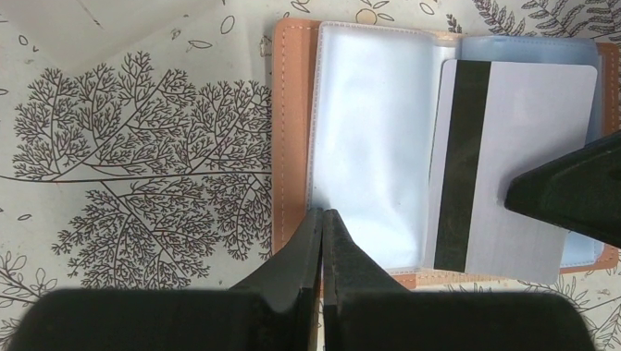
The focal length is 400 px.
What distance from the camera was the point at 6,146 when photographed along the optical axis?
0.13 m

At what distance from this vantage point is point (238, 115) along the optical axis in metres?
0.15

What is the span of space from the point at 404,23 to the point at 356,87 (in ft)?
0.12

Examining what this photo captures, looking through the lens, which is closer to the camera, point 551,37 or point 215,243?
point 215,243

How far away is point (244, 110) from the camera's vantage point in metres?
0.15

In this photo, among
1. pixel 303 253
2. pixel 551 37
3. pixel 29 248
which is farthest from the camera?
pixel 551 37

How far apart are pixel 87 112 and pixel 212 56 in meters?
0.05

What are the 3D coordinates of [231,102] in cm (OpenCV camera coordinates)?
(-2.9, -2.7, 14.7)

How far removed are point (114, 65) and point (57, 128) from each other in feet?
0.09

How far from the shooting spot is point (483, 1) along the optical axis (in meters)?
0.16

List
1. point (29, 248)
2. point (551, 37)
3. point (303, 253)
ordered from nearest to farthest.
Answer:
point (303, 253) < point (29, 248) < point (551, 37)

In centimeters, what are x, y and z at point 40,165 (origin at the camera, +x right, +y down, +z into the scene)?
(-9.1, -0.3, 13.7)

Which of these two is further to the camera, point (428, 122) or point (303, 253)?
point (428, 122)

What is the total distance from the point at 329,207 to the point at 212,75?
65 millimetres

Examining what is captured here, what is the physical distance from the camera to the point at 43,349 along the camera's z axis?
32mm

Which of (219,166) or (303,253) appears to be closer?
(303,253)

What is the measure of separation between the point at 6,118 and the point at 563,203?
19.4 centimetres

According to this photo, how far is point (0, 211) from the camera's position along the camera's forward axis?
0.14 meters

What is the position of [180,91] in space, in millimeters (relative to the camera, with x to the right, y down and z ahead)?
(-46, -30, 143)

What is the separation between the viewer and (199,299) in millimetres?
34

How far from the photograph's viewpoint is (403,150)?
153mm

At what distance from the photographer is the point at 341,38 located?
143 millimetres

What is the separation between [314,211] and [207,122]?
0.05m
